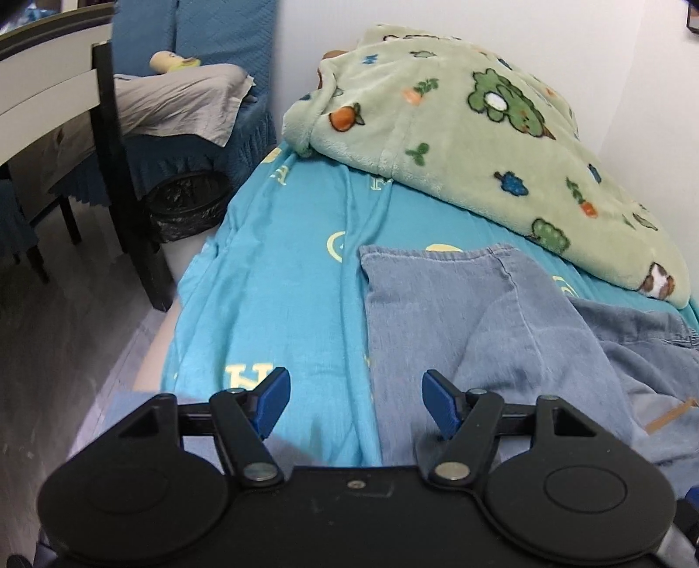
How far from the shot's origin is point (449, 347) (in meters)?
0.285

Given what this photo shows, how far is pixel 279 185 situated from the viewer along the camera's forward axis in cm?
47.0

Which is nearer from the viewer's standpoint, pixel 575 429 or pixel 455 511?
pixel 455 511

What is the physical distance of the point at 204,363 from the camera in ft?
0.789

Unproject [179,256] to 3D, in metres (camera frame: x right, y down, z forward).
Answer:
(-0.421, -0.105, 0.685)

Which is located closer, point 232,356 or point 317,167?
point 232,356

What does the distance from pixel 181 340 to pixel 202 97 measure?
59.6 cm

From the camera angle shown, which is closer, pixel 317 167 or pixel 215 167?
pixel 317 167

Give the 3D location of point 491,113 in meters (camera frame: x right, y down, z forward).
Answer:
(0.239, -0.335, 0.476)

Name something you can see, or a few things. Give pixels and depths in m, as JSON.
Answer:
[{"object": "green patterned blanket", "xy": [472, 135], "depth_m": 0.468}, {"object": "turquoise sheet", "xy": [280, 301], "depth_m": 0.312}, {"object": "blue trousers", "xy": [441, 315], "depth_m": 0.309}]

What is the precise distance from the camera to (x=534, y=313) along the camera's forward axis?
0.259 m

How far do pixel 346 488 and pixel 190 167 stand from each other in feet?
2.896

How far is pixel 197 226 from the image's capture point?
0.643 meters

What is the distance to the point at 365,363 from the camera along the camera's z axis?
0.871ft

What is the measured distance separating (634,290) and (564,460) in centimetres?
58.4

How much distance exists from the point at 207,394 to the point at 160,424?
0.552ft

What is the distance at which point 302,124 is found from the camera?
47.4 centimetres

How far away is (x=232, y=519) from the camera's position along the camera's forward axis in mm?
45
